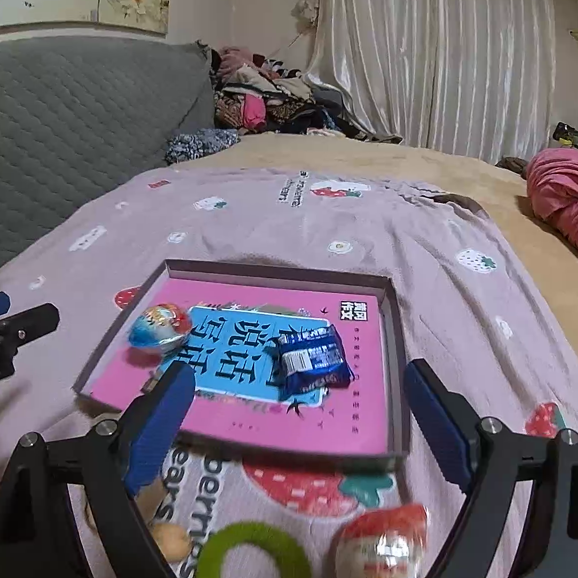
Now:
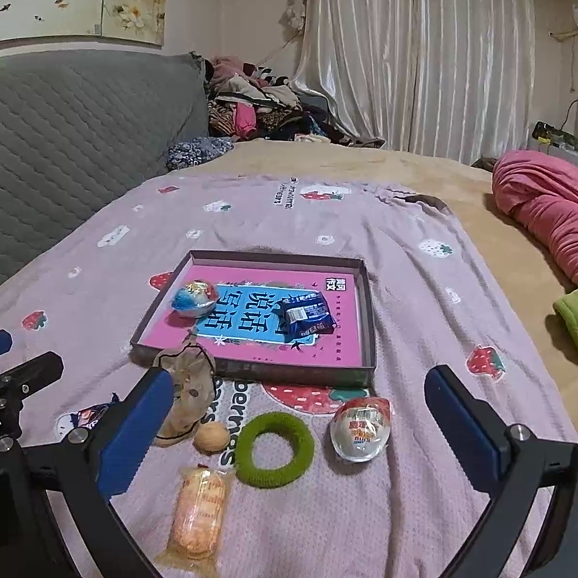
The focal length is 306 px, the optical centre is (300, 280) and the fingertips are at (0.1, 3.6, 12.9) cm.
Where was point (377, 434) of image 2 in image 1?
[405, 574]
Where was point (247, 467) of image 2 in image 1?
out of view
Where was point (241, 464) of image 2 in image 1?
out of view
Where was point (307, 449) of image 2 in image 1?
[300, 575]
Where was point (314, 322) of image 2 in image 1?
[322, 374]
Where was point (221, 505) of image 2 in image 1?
out of view
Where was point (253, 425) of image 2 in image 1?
[224, 531]
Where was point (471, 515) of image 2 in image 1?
out of view
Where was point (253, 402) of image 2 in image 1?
[228, 494]
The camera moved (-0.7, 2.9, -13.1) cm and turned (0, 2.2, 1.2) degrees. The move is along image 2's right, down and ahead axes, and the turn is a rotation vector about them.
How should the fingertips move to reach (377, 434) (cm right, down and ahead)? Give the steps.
Same point in image 1: (405, 574)
Lens distortion: too large to triangulate
Depth by eye ~ 23.6 cm
Right of the camera ~ 6.6 cm
Down from the camera ~ 13.3 cm
Offset = (right, down, depth) - fingertips = (6.6, 13.3, 23.6) - (0.1, 3.6, 12.9) = (6.5, 9.7, 10.7) cm
Between the fingers? no
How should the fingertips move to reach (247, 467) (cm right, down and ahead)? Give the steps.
Same point in image 1: out of view, so can't triangulate
Depth by eye ~ 23.1 cm
Right of the camera ~ -4.7 cm
Down from the camera ~ 16.4 cm
Offset = (right, down, depth) - fingertips = (-4.7, 16.4, 23.1) - (0.1, 3.6, 12.9) = (-4.8, 12.8, 10.2) cm
Between the fingers? no
